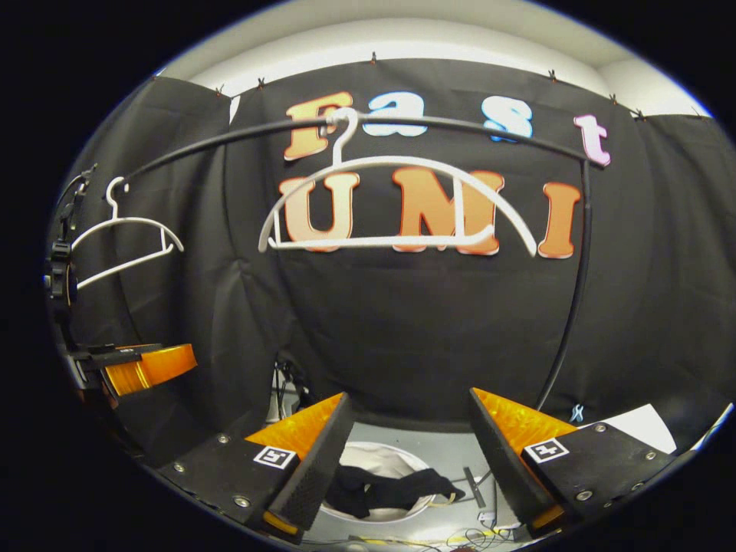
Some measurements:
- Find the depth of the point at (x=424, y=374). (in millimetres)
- about 978mm
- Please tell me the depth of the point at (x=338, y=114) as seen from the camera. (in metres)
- about 0.246m
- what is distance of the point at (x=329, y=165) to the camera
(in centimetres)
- about 82.8cm
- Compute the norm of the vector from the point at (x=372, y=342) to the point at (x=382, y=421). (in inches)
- about 24.8in
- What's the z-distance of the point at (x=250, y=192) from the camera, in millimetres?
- about 908mm
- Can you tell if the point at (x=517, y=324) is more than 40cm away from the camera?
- yes
